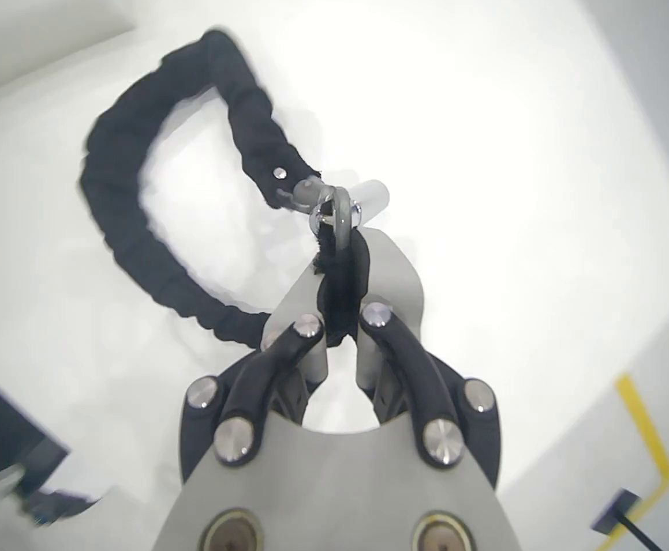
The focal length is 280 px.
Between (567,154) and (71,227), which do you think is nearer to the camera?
(71,227)

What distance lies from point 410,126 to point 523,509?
42.4 cm

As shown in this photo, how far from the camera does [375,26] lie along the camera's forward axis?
0.186 m

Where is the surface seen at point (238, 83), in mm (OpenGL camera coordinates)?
(-56, 112, -151)

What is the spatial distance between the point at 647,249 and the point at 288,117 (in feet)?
1.195

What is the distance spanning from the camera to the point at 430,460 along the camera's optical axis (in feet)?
0.185

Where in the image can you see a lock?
[369, 197]

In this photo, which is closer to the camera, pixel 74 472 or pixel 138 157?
pixel 138 157

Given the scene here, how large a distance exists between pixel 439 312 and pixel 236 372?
0.197 metres

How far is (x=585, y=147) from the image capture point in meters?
0.220

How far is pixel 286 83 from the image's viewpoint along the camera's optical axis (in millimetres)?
188

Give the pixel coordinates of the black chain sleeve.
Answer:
(146,133)

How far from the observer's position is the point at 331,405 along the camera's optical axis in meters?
0.245

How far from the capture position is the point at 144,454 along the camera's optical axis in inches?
9.07

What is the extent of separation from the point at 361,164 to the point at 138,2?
19.5 centimetres

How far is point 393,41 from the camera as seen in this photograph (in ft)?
0.620

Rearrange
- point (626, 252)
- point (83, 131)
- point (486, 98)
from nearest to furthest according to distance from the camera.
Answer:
point (83, 131)
point (486, 98)
point (626, 252)

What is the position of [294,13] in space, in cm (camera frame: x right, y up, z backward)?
(-3.0, 18.9, -17.8)

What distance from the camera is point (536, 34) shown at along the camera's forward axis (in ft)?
0.645
